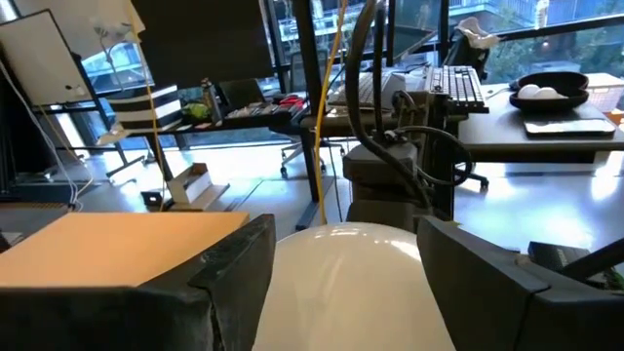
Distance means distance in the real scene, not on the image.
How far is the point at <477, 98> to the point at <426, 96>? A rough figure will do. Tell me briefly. About 35 cm apart.
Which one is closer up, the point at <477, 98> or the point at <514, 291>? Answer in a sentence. The closer one is the point at <514, 291>.
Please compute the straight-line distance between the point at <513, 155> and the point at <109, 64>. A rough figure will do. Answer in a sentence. I'd say 321 cm.
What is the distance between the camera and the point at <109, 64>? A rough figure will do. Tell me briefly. Somewhere near 277 cm.
